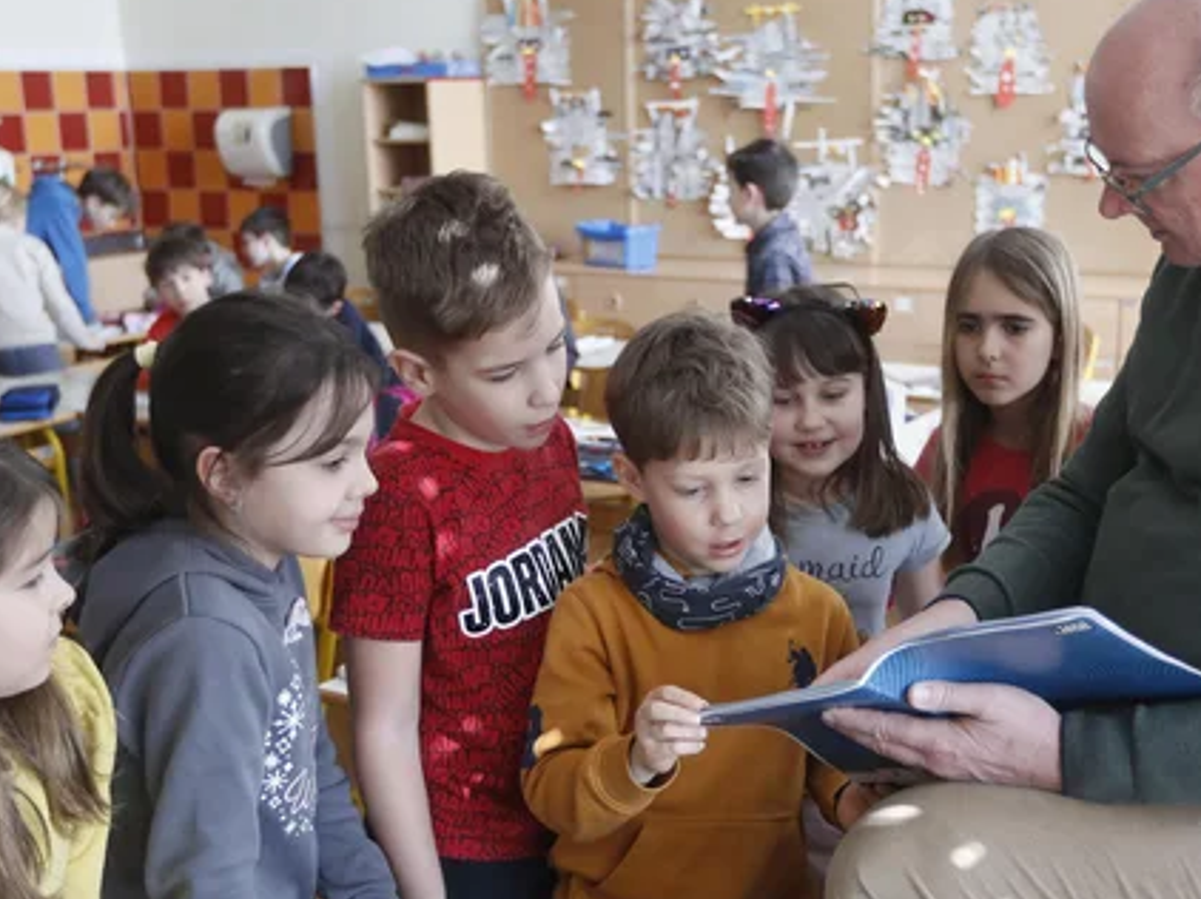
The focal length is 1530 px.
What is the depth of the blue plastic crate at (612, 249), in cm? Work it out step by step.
Edges: (575, 229), (659, 239)
Real size ≈ 36.6 cm
Size in the image = √((659 - 575)² + (239 - 229)²) = 85 px
Depth = focal length · real size / size in the image = 1530 · 36.6 / 85 = 658.8 cm
